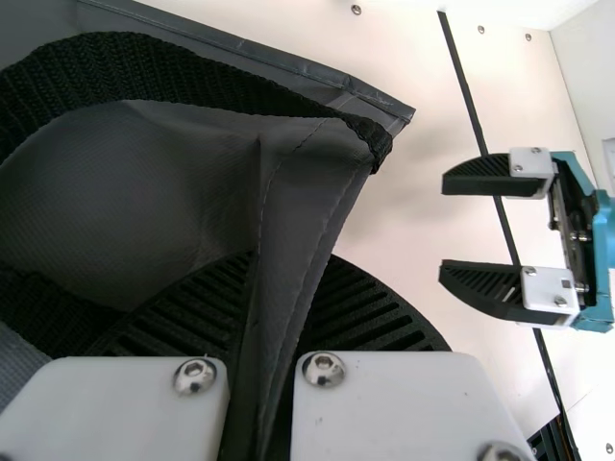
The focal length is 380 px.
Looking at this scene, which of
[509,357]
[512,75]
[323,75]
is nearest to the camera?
[323,75]

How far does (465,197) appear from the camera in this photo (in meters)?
0.505

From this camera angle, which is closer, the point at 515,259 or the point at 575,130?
the point at 515,259

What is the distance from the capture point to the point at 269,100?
10.21 inches

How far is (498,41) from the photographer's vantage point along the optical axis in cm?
62.3

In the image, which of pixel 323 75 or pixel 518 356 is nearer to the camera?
pixel 323 75

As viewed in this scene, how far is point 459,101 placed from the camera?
54.2cm

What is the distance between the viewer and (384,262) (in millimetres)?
420

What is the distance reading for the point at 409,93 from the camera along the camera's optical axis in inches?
19.45

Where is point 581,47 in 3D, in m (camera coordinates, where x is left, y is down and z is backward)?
(-0.502, -0.324, -0.679)

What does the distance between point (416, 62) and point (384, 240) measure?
263 mm

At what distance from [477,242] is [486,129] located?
183 mm

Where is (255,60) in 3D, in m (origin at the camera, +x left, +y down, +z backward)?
(0.053, -0.166, -0.378)

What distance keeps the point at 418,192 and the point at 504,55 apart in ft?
1.151

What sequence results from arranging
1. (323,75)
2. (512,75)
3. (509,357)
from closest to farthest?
(323,75) → (509,357) → (512,75)

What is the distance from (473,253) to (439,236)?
62 millimetres

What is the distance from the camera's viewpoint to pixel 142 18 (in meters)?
0.330

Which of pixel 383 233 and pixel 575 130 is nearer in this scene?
pixel 383 233

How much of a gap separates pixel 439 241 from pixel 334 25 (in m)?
0.296

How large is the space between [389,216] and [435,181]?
97 mm

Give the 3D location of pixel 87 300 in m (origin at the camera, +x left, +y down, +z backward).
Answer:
(0.148, 0.051, -0.250)

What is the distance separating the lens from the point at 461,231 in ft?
1.603

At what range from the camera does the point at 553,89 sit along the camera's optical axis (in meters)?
0.682
